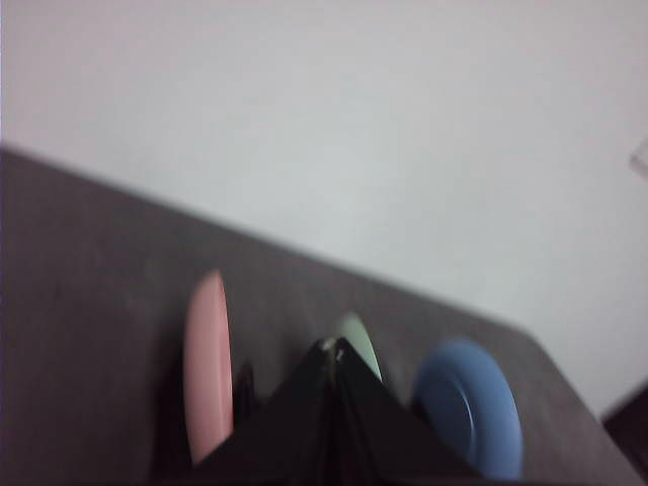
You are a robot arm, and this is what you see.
Pixel column 256, row 321 — depth? I need it in centimeters. Number only.
=> 66.2
What's the distance from my viewpoint to pixel column 395, row 382? I need it in centimeters. Number only.
=> 72.2
Could you estimate how far pixel column 455, row 19 is from the camera? I need it in centimeters. Number only.
=> 69.8
Give me the direct distance from pixel column 628, row 281 to pixel column 249, row 329. I need it in centimeters. Number only.
=> 99.2
what is distance between pixel column 395, row 382 and pixel column 478, row 220
I need it in centimeters. Number only.
=> 40.0
